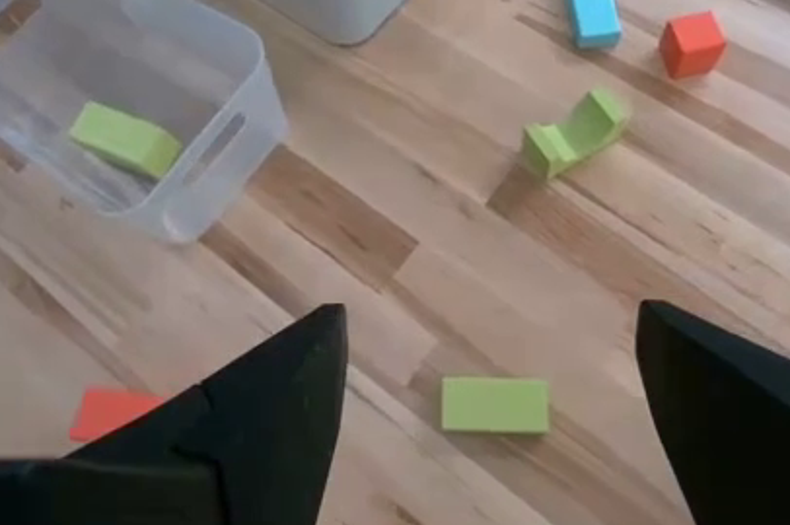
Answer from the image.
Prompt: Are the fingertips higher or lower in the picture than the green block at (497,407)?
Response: The fingertips are higher in the picture.

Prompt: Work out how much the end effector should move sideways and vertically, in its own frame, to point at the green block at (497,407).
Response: It's 2.1 centimeters right and 17.3 centimeters down.

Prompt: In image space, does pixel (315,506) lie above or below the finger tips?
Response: In the 2D image, pixel (315,506) is below the finger tips.

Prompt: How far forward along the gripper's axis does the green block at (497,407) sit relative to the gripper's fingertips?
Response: 20.5 centimeters in the pointing direction.

